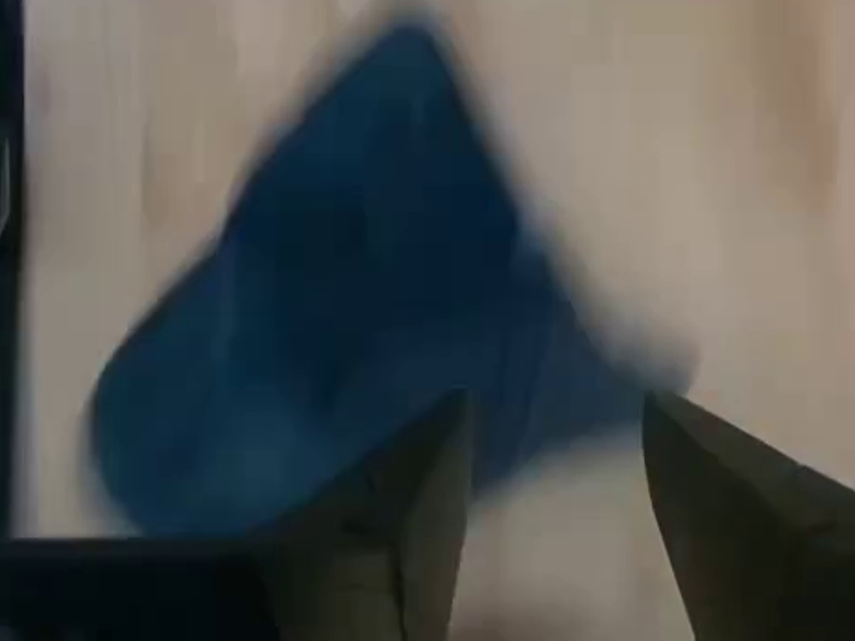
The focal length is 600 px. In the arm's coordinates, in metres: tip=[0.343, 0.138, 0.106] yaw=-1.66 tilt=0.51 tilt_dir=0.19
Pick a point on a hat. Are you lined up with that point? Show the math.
Hat: pixel (329, 346)
Where the gripper would land: (586, 401)
Error right in the image ≈ -0.100 m
Error up in the image ≈ 0.020 m
Image right, in the arm's axes = (cos(yaw), sin(yaw)) = (cos(-1.66), sin(-1.66)) = (-0.089, -0.996)
Image up, in the arm's axes = (-sin(yaw), cos(yaw)) = (0.996, -0.089)
Move = error right · image right + error up · image up = -0.100 · (-0.089, -0.996) + 0.020 · (0.996, -0.089) = (0.029, 0.098) m
Target = tip + move = (0.343, 0.138) + (0.029, 0.098) = (0.372, 0.236) m
Length of the move = √(0.029² + 0.098²) = 0.102 m
Lined up (within 0.02 m)? 0.102 ≥ 0.02, so no
